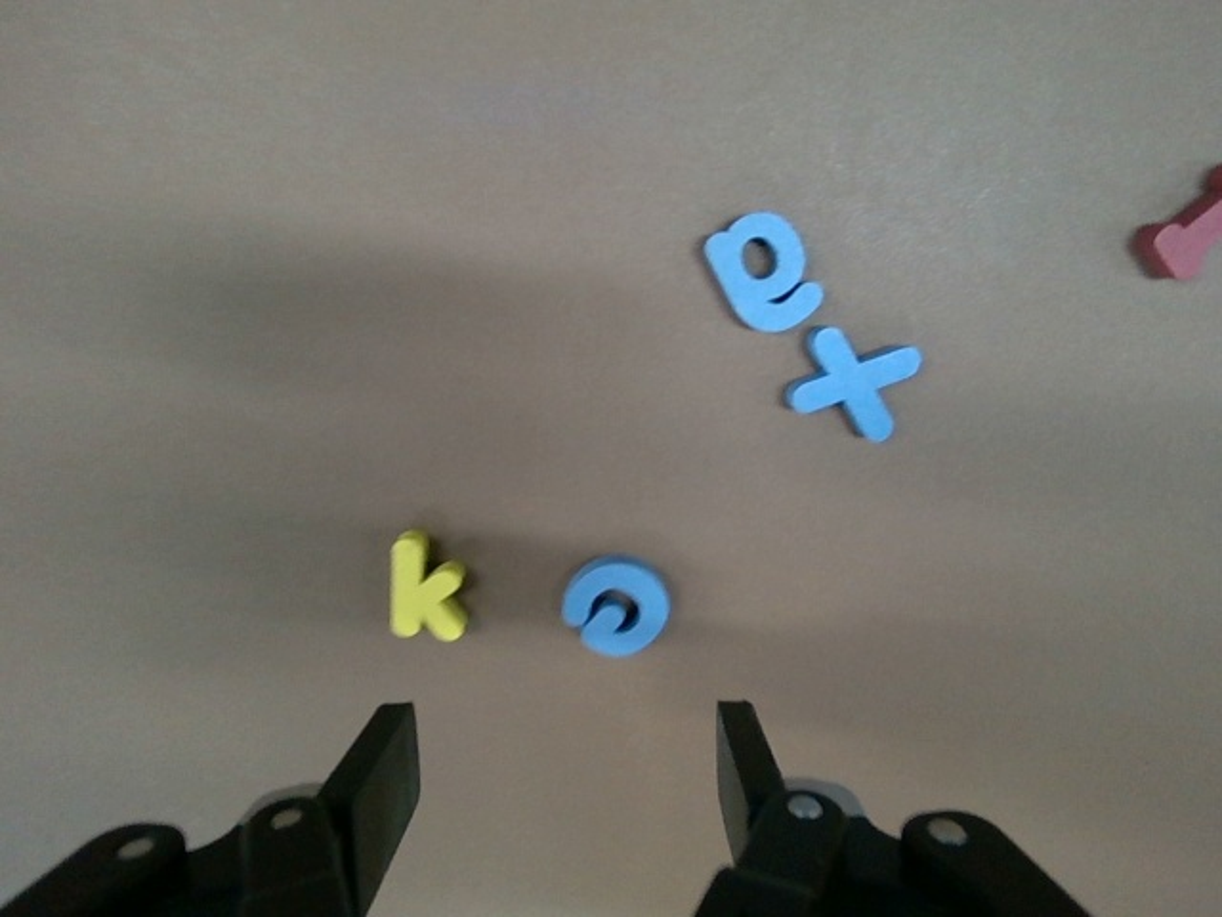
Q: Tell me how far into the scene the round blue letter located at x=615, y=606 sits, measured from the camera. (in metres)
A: 0.230 metres
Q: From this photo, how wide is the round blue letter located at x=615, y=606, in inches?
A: 1.3 inches
